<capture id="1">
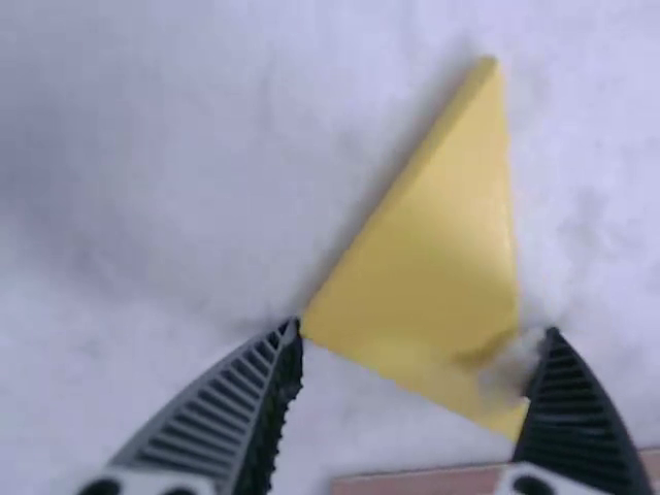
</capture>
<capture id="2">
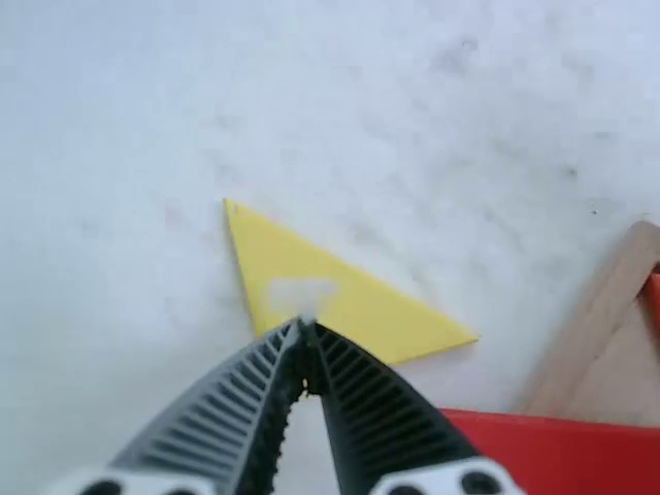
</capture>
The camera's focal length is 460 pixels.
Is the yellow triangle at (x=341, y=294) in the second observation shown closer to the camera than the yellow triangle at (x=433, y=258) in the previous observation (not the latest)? No
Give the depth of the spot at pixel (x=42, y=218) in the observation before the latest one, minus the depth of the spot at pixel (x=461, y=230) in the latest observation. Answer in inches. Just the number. -2.0
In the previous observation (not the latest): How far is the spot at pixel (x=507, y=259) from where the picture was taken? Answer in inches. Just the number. 4.0
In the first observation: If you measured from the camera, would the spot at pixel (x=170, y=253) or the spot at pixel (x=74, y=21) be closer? spot at pixel (x=74, y=21)
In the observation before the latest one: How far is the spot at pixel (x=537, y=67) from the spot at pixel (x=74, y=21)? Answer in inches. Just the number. 3.4
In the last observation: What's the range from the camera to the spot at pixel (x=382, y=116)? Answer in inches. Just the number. 6.5
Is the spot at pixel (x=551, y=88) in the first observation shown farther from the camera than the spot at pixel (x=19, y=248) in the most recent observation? No
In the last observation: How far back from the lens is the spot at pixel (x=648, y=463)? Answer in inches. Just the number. 5.4
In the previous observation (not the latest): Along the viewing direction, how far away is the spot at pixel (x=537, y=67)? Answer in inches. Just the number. 3.4
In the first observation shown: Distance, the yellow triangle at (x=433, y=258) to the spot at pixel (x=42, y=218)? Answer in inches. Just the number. 3.5
